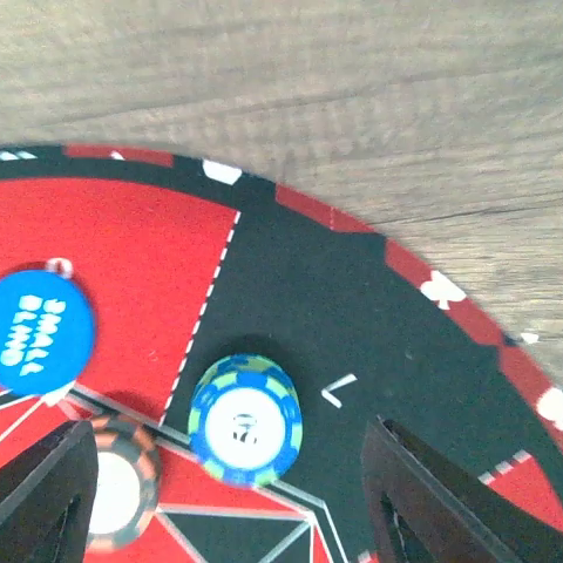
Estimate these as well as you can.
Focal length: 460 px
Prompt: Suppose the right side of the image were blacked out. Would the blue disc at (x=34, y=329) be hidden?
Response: No.

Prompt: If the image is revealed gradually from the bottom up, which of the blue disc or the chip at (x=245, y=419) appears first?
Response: The chip.

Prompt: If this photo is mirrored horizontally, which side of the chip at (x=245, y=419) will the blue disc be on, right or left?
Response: Right.

